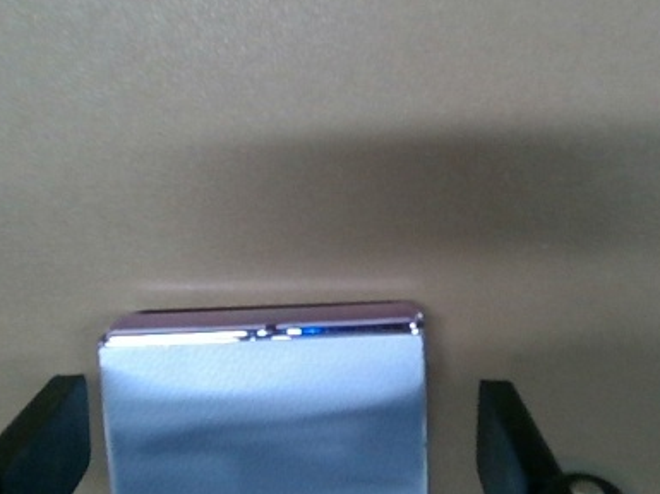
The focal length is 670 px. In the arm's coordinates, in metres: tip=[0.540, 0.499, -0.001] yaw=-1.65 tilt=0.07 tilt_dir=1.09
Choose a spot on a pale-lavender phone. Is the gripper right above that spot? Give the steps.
Pale-lavender phone: at (264, 429)
Spot straight below the gripper: (289, 396)
Error right in the image ~ -0.005 m
Error up in the image ~ -0.002 m
Image right, in the arm's axes = (cos(yaw), sin(yaw)) = (cos(-1.65), sin(-1.65)) = (-0.079, -0.997)
Image up, in the arm's axes = (-sin(yaw), cos(yaw)) = (0.997, -0.079)
Move = error right * image right + error up * image up = -0.005 * (-0.079, -0.997) + (-0.002) * (0.997, -0.079) = (-0.002, 0.005) m
New position = tip + move = (0.540, 0.499) + (-0.002, 0.005) = (0.538, 0.504) m
Length of the move = sqrt((-0.002)**2 + 0.005**2) = 0.005 m
Lined up (within 0.02 m)? 0.005 < 0.02, so yes
